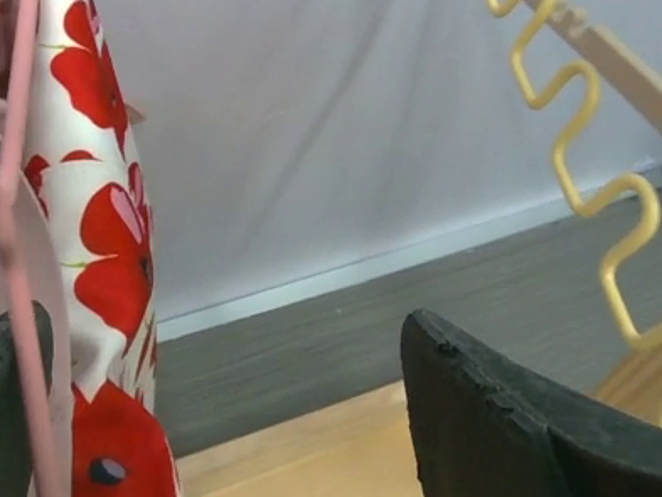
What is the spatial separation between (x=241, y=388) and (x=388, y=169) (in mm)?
217

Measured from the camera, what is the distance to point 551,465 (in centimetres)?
8.5

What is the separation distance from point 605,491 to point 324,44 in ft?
1.347

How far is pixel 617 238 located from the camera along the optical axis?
30.32 inches

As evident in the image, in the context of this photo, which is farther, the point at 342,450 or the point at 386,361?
the point at 386,361

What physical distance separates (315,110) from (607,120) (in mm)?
330

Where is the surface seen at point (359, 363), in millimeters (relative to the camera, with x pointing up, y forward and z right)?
(-97, 638, 22)

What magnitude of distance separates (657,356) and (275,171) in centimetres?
27.5

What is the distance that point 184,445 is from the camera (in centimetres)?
56.8

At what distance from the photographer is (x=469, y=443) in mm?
112

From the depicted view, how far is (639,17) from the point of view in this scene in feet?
1.923

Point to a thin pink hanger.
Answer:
(5, 211)

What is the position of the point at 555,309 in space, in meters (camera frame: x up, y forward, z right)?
(-0.055, 0.706, 0.203)

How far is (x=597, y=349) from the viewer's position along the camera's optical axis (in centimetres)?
68.8

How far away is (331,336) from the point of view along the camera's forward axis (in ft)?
2.129

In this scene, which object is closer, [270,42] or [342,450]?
[270,42]

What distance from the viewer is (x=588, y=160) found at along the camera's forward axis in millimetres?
751

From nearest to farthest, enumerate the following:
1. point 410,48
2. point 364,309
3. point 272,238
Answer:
point 410,48 < point 272,238 < point 364,309
